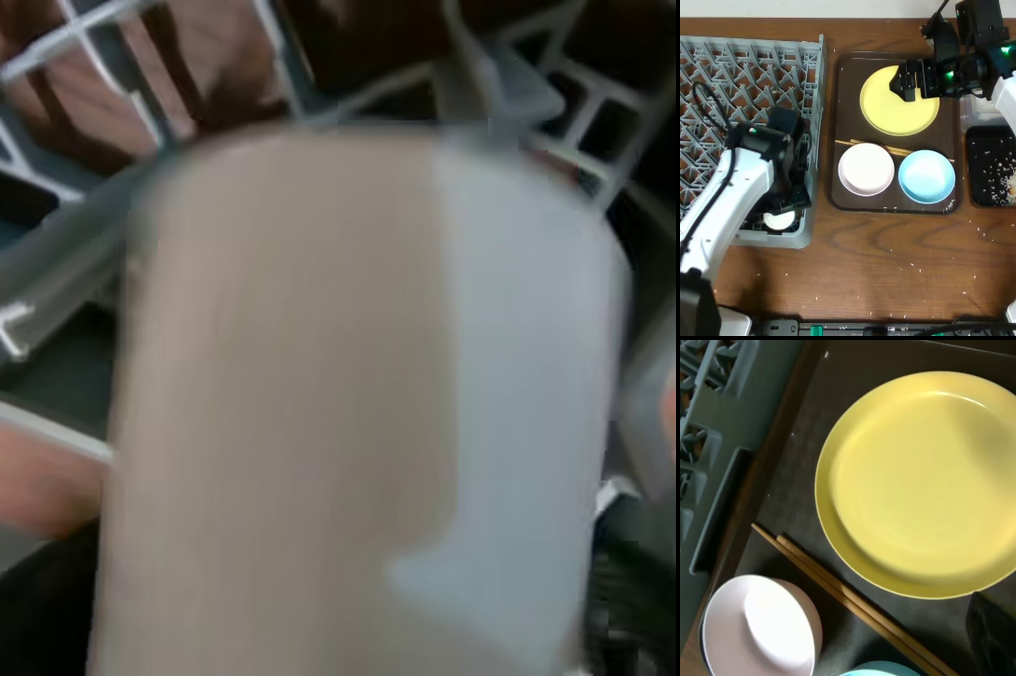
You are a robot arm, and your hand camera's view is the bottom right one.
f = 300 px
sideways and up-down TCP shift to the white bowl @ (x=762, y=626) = Left by 5.5 centimetres, then down by 17.5 centimetres
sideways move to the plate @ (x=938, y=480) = Right by 10.6 centimetres
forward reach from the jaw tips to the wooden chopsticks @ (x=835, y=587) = 15.9 centimetres
